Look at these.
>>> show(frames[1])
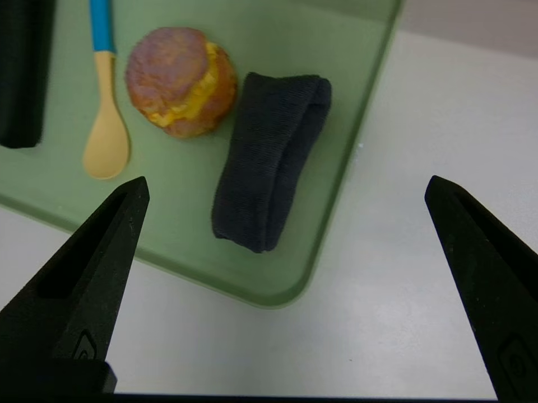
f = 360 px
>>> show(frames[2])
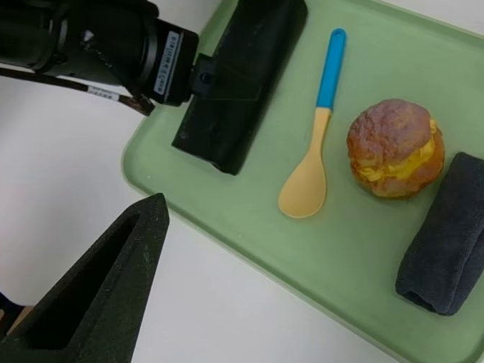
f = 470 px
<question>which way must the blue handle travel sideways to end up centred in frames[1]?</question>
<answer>right</answer>
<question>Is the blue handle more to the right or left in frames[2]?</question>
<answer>right</answer>
